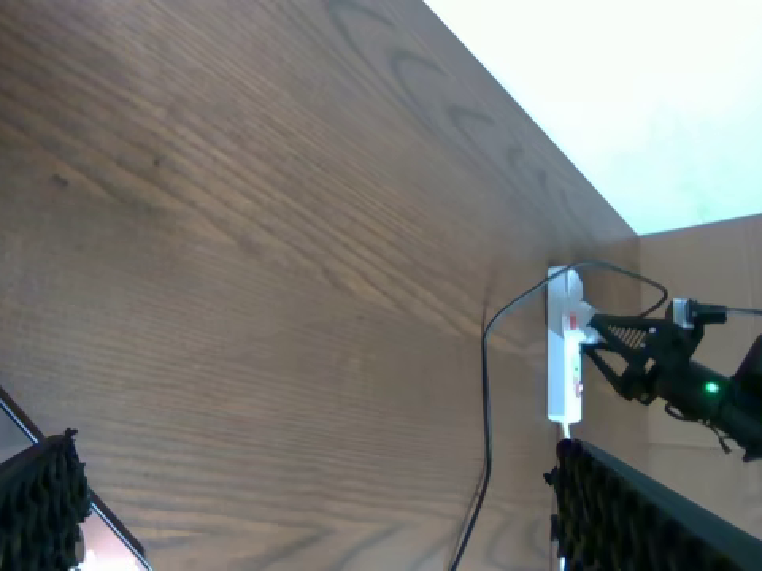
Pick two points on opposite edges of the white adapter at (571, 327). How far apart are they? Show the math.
Physical size ~ 20.0 cm
Edge pixels: (571, 270), (573, 422)
Size in the image = sqrt((573 - 571)**2 + (422 - 270)**2) = 152 px
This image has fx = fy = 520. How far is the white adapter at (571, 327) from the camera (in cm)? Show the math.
Depth = focal length * physical size / size in the image = 520 * 20.0 / 152 = 68.4 cm
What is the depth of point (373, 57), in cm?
48.6
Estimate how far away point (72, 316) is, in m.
0.272
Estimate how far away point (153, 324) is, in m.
0.304
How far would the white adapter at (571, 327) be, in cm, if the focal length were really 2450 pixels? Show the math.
Depth = focal length * physical size / size in the image = 2450 * 20.0 / 152 = 322.4 cm
